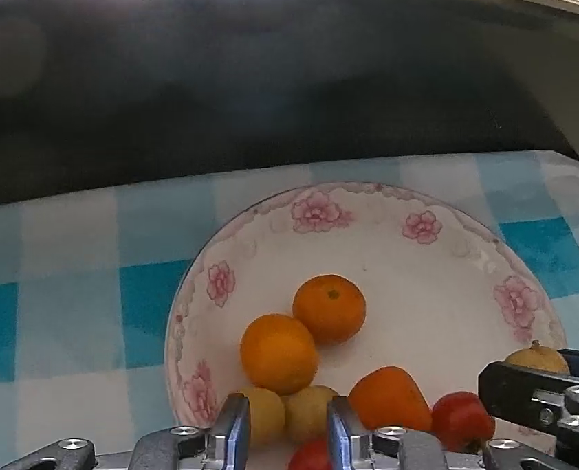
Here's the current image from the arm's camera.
Query: Distance between the point at (253, 76) and the point at (397, 6) please
A) 0.078 m
B) 0.138 m
Result: A
Query: Is the point at (201, 129) nearer to the point the photo was taken from than the point at (397, 6)?
A) Yes
B) No
Result: B
Query: Report the depth value at the point at (106, 301).
A) 0.245 m
B) 0.032 m
C) 0.063 m
D) 0.125 m
Result: A
Query: The point at (253, 76) vs the point at (522, 378), which is nearer the lens?
A) the point at (522, 378)
B) the point at (253, 76)
Result: A
Query: What's the camera depth reading for the point at (259, 96)?
A) 0.256 m
B) 0.142 m
Result: A
